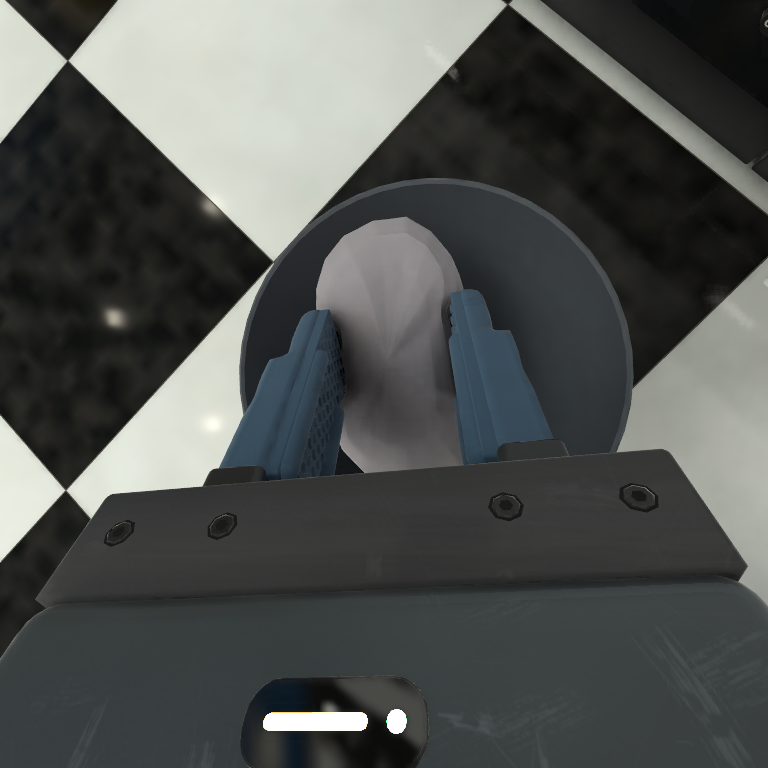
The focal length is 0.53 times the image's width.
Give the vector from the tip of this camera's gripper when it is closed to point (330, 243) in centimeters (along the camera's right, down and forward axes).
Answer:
(-4.6, -9.4, 18.1)

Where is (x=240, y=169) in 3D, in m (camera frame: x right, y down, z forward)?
(-0.223, -0.333, 0.652)

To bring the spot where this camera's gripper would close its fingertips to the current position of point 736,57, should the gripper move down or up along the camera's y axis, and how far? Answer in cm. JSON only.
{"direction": "up", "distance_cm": 32.0}

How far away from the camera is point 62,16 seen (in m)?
0.699

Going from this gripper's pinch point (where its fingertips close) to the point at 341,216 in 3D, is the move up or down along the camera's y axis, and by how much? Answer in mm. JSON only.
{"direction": "up", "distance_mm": 105}

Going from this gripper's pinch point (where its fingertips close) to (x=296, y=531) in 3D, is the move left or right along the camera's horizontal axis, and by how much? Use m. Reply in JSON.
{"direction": "left", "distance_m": 0.017}

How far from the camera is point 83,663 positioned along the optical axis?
51 millimetres

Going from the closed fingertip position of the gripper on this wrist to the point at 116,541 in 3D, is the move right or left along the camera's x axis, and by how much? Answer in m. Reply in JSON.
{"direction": "left", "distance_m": 0.046}

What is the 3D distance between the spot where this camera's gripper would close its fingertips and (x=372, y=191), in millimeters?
186

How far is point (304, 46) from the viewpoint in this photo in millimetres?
643

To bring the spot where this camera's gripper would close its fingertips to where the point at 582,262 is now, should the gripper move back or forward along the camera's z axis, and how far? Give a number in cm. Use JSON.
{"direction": "forward", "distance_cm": 13.3}

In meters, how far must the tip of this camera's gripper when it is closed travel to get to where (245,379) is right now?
0.189

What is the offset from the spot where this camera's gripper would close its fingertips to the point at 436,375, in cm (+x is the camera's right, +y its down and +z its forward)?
(1.4, 1.5, -1.1)

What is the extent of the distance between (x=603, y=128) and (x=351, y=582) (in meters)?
0.720

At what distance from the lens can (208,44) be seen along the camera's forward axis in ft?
2.177

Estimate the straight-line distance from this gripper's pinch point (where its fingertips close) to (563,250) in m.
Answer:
0.203

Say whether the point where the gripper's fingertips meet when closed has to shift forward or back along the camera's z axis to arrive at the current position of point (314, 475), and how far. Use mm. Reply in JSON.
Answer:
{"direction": "back", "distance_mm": 44}

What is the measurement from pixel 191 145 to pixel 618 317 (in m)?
0.687

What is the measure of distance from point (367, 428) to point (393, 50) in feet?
2.286

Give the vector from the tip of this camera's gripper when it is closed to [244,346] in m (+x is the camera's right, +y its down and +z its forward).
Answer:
(-0.106, -0.010, 0.154)
